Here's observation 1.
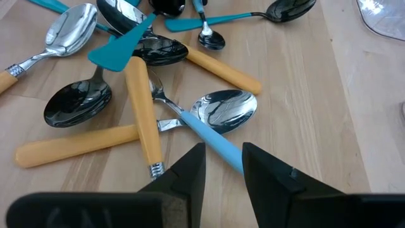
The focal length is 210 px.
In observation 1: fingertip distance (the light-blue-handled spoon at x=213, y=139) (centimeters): 5.7
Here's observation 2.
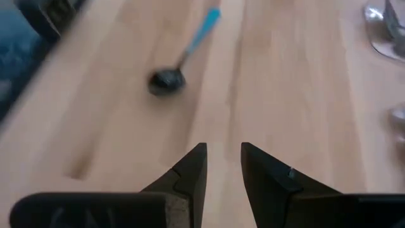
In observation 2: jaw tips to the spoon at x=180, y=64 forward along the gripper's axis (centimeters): 18.6
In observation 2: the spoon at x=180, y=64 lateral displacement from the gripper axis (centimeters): 4.1 left
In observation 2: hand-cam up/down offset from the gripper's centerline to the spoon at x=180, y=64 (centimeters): 2.2 up
